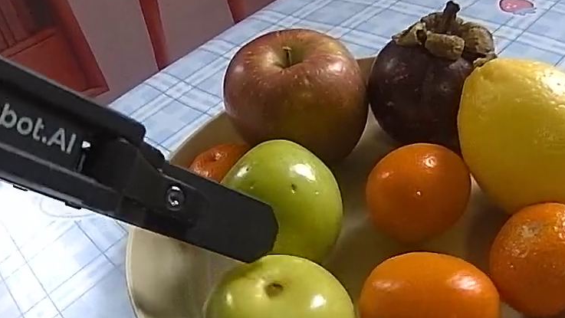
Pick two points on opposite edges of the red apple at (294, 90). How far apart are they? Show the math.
Real size ~ 5.4 cm
Opposite edges: (226, 74), (367, 107)
Size in the image = sqrt((367 - 226)**2 + (107 - 74)**2) = 145 px
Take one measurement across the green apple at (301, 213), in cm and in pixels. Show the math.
Real size ~ 4.1 cm
Opposite edges: (255, 145), (329, 253)
Size in the image = sqrt((329 - 255)**2 + (253 - 145)**2) = 131 px
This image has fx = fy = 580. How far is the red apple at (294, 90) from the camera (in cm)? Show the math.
Distance = focal length * real size / size in the image = 580 * 5.4 / 145 = 21.6 cm
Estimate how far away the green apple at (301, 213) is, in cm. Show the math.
Distance = focal length * real size / size in the image = 580 * 4.1 / 131 = 18.2 cm
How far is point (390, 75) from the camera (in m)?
0.206
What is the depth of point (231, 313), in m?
0.129
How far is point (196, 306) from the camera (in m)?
0.191
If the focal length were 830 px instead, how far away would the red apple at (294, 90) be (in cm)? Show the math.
Distance = focal length * real size / size in the image = 830 * 5.4 / 145 = 30.9 cm
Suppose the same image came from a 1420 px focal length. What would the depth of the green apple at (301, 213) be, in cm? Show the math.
Distance = focal length * real size / size in the image = 1420 * 4.1 / 131 = 44.4 cm
